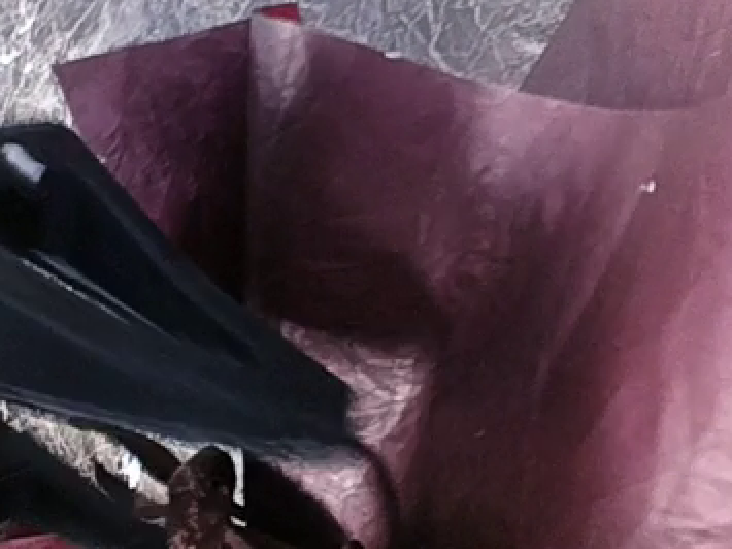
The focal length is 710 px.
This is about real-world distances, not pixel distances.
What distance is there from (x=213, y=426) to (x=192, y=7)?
27.7cm

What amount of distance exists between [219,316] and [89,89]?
0.236 ft

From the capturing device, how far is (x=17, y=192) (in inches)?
4.01

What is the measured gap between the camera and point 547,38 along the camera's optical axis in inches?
8.28

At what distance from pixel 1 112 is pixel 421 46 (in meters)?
0.293

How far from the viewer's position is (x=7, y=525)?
4.78 inches

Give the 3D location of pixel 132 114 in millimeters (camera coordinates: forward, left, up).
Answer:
(146, 51, 35)

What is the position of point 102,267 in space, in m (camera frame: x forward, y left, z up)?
(0.108, 0.042, 0.001)

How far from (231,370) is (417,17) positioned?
187mm

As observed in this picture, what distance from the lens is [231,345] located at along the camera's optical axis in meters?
0.098

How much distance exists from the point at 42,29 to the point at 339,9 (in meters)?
0.238

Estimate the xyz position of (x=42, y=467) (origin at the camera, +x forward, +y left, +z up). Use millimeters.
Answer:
(128, 65, -39)

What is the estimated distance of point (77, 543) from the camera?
12.2cm

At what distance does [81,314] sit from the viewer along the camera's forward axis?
7.8 cm

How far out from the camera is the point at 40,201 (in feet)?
0.347

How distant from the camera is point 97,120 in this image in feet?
0.461

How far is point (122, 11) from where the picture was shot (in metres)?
0.343
